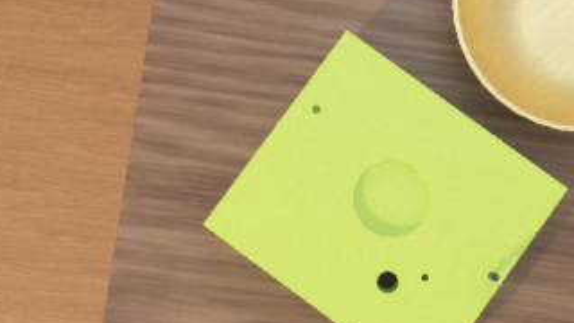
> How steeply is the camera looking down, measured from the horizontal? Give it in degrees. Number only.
84
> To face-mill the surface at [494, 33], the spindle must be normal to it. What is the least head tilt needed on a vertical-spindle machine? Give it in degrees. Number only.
34
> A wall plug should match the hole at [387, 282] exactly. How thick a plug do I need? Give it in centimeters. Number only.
1.4
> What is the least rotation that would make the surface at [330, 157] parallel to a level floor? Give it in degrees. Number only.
0
